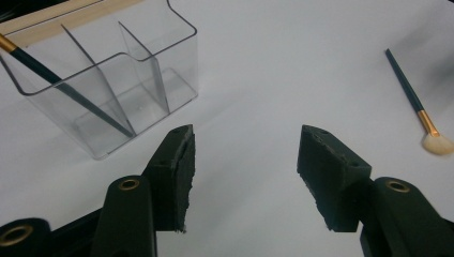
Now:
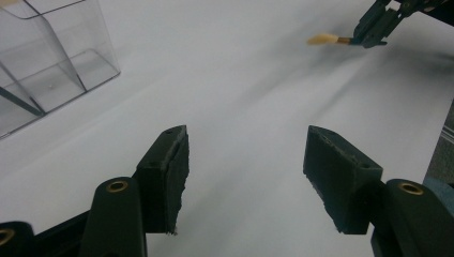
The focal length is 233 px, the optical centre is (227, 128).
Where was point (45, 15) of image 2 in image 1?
[156, 55]
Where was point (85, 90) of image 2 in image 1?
[168, 112]
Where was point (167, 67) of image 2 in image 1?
[240, 90]
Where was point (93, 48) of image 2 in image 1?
[183, 77]
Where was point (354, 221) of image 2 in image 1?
on the gripper
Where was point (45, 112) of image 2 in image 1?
[136, 134]
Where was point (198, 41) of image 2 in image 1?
[268, 61]
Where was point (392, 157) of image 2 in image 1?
out of view
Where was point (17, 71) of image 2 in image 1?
[125, 103]
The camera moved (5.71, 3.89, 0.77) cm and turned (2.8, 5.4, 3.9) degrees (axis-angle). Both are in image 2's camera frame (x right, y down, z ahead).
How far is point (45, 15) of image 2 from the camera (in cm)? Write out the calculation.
Match in image 1: (156, 55)
Lens distortion: small
Corrected for the turn = (156, 55) rotated by (-2.8, -5.4, -3.9) degrees = (128, 71)
Parallax in x = 128 - 45 = 83 px
Pixels from centre = 128 - 227 = -99 px
Depth = (focal length · move right - pixels from centre · move ahead) / parallax = (233 · 5.71 - (-99) · 0.77) / 83 = (1330.43 - (-76.23)) / 83 = 1406.66 / 83 = 16.9 cm
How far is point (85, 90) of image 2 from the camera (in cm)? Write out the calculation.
Match in image 1: (168, 112)
Lens distortion: small
Corrected for the turn = (168, 112) rotated by (-2.8, -5.4, -3.9) degrees = (144, 128)
Parallax in x = 144 - 85 = 59 px
Pixels from centre = 144 - 227 = -83 px
Depth = (focal length · move right - pixels from centre · move ahead) / parallax = (233 · 5.71 - (-83) · 0.77) / 59 = (1330.43 - (-63.91)) / 59 = 1394.34 / 59 = 23.6 cm
